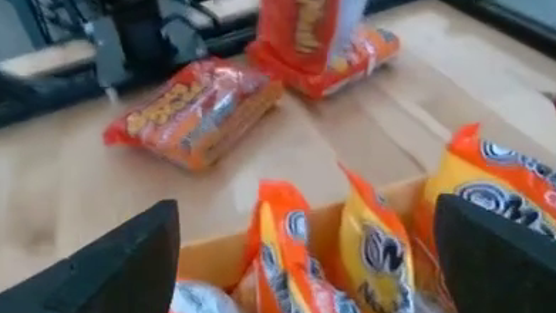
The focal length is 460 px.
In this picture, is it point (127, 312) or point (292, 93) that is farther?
point (292, 93)

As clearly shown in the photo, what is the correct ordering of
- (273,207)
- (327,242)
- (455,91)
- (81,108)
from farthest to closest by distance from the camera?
(81,108), (455,91), (327,242), (273,207)

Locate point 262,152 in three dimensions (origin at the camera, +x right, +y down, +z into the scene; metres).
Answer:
(-0.014, -0.003, 0.411)

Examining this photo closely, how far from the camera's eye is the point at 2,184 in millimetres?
428

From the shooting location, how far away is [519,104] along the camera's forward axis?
41.4 centimetres

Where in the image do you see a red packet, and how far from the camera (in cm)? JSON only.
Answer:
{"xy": [195, 107], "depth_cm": 41.8}

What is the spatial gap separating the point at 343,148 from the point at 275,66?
0.136 metres

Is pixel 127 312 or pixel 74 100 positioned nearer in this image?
pixel 127 312

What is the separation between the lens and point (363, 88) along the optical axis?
0.466 meters

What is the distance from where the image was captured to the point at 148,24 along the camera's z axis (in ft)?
1.646

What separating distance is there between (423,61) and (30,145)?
41.9 cm

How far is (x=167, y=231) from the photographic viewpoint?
0.094m

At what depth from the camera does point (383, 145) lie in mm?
396

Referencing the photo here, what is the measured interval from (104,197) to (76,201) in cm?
2.6

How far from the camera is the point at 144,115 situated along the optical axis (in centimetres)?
41.8

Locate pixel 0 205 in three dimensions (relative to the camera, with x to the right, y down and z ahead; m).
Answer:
(-0.249, 0.044, 0.404)

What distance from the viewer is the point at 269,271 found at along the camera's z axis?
0.189 metres

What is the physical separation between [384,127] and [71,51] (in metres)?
0.447
